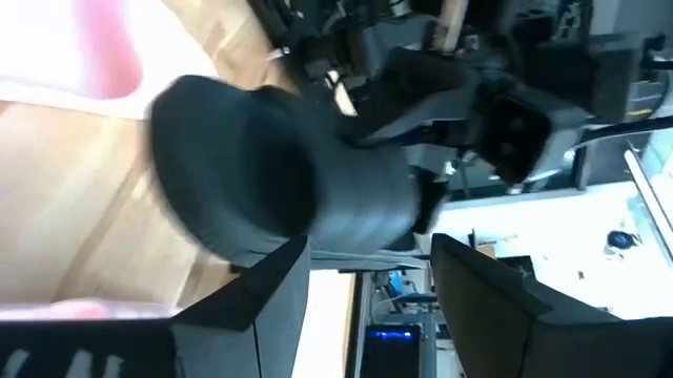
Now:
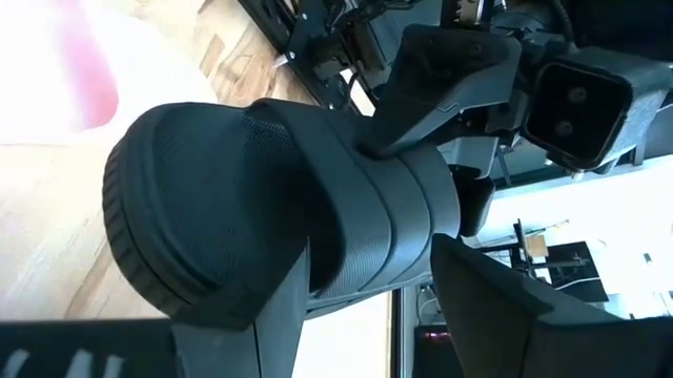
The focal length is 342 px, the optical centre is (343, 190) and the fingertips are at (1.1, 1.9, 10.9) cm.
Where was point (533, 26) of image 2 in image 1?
[493, 65]
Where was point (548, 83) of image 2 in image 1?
[497, 111]
